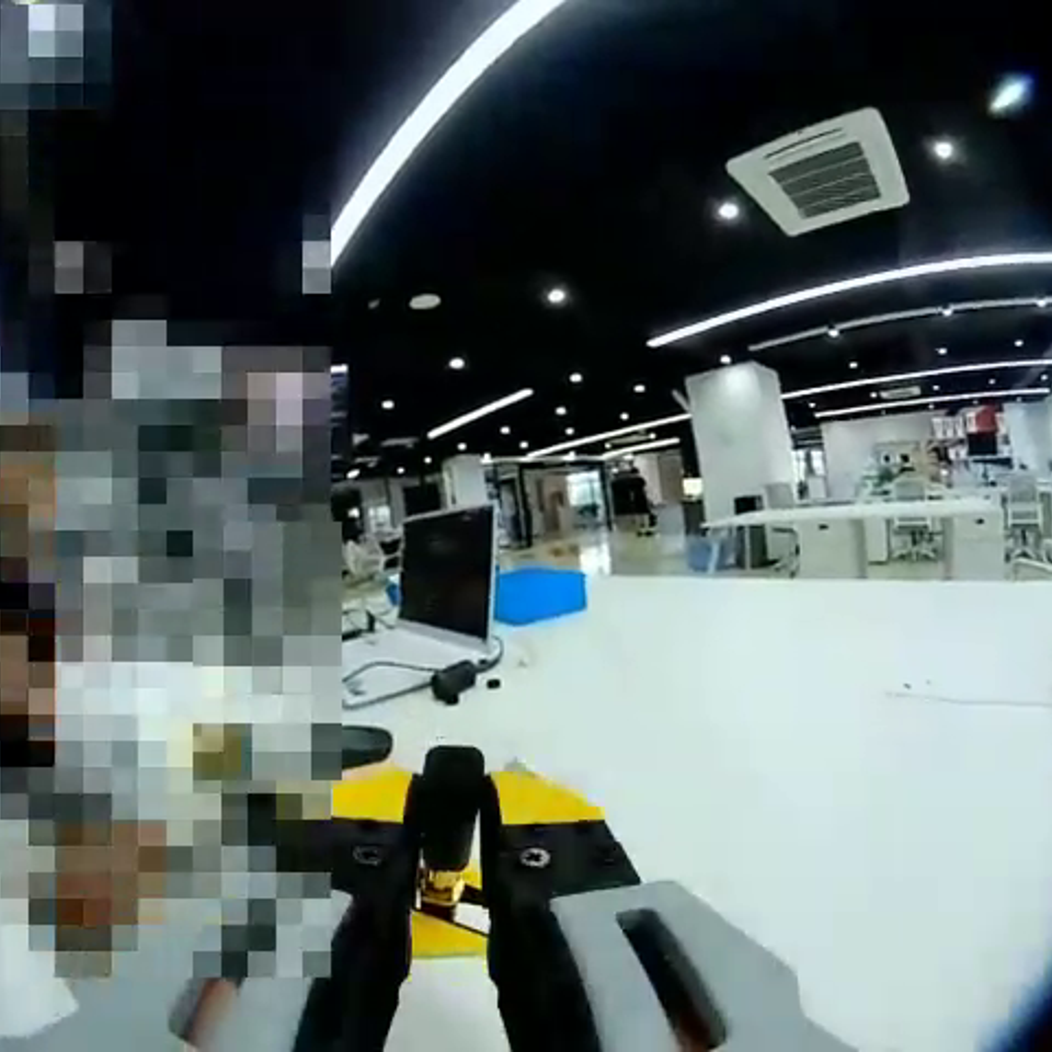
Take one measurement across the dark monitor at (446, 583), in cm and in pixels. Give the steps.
Real size ~ 21.8 cm
Opposite edges: (445, 630), (450, 512)
Apparent size = sqrt((450 - 445)**2 + (630 - 512)**2) = 118 px
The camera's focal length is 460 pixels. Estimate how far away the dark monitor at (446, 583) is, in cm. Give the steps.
Distance = focal length * real size / apparent size = 460 * 21.8 / 118 = 85.0 cm
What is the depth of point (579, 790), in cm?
36.1
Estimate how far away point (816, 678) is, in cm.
47.2
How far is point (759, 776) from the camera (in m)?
0.31
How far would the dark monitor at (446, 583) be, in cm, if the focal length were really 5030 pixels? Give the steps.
Distance = focal length * real size / apparent size = 5030 * 21.8 / 118 = 929.3 cm
